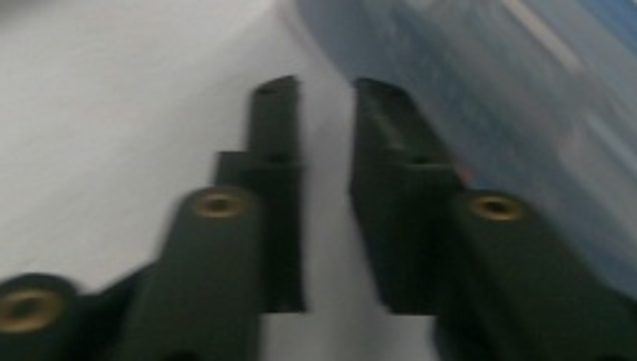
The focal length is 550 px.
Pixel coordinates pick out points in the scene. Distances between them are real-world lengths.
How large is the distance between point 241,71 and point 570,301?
8.6 centimetres

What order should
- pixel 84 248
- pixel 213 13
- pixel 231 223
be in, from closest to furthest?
pixel 231 223 → pixel 84 248 → pixel 213 13

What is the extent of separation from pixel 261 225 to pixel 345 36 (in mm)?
60

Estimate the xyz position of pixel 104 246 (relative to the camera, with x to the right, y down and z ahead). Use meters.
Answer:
(-0.042, 0.013, 0.107)

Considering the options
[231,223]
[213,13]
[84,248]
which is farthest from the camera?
[213,13]

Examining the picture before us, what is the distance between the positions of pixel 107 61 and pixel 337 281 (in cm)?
7.0

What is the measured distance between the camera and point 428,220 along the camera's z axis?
8.0 centimetres

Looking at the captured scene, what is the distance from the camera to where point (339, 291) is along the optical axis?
0.370 feet

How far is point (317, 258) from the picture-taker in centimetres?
11.4

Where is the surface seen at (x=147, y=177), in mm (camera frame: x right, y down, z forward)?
(-36, -1, 113)

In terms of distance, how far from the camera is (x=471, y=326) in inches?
2.82

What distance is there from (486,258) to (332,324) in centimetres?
5.0

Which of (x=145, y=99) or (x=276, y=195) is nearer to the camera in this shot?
(x=276, y=195)

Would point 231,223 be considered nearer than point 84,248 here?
Yes

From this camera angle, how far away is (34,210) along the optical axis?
0.106 metres

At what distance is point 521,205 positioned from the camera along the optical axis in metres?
0.077

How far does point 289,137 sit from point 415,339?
0.052 meters

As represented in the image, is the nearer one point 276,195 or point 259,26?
point 276,195

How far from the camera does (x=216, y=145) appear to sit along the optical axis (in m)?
0.117

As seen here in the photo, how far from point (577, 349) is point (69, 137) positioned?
99 millimetres

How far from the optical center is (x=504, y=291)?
0.062m

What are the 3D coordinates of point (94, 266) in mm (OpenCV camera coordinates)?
(-44, 17, 105)

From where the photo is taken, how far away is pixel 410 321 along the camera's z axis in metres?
0.113
